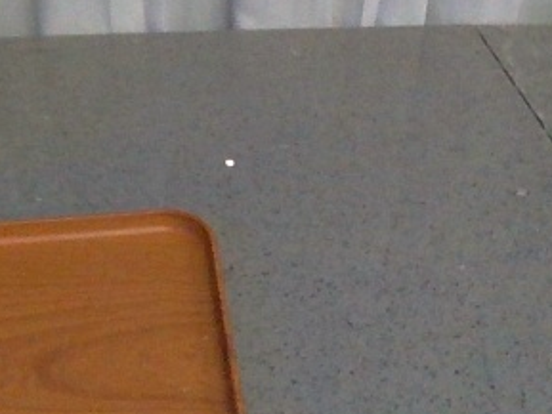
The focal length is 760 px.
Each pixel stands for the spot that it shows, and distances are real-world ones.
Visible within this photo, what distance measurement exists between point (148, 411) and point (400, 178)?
9.77 inches

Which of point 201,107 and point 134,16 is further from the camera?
point 134,16

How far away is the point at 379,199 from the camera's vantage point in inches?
20.07

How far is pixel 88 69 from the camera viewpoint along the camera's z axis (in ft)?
2.128

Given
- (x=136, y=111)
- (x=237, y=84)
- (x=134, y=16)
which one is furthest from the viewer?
(x=134, y=16)

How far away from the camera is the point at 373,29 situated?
725 millimetres

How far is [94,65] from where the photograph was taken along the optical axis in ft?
2.151

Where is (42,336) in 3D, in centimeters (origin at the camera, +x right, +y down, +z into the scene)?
(-12.4, 6.9, 40.0)

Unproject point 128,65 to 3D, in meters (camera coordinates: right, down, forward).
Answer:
(-0.130, -0.125, 0.657)

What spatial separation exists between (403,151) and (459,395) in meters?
0.214

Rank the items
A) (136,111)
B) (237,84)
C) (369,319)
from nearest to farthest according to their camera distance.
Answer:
(369,319) → (136,111) → (237,84)

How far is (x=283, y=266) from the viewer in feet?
1.492

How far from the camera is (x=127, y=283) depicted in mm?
434

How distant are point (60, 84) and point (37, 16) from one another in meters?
0.105

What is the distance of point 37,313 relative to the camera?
41.2cm

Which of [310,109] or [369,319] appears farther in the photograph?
[310,109]

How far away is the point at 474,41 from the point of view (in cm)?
71.2

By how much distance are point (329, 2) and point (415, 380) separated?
1.295 ft

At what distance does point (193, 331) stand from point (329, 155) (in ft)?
0.630

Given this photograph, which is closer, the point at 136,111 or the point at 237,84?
the point at 136,111

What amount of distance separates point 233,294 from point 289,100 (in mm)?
227

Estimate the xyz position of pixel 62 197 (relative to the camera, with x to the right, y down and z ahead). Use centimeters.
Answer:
(-14.3, -0.6, 50.0)

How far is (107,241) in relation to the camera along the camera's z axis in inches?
18.22
